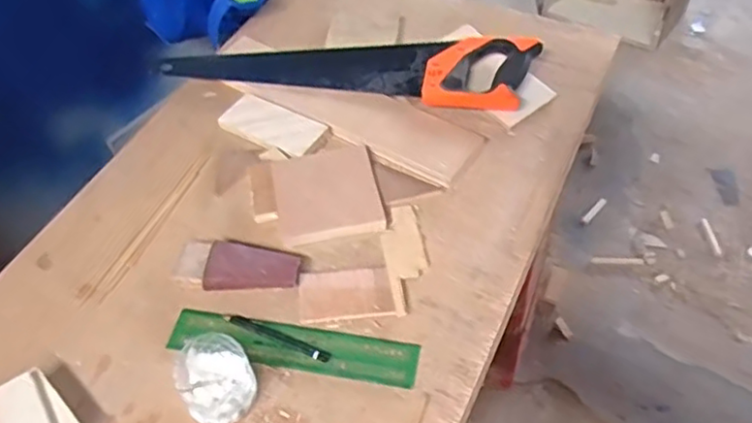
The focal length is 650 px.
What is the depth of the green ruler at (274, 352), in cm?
65.4
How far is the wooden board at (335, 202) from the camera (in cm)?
76.2
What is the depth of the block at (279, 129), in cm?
83.5
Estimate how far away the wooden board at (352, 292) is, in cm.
68.5
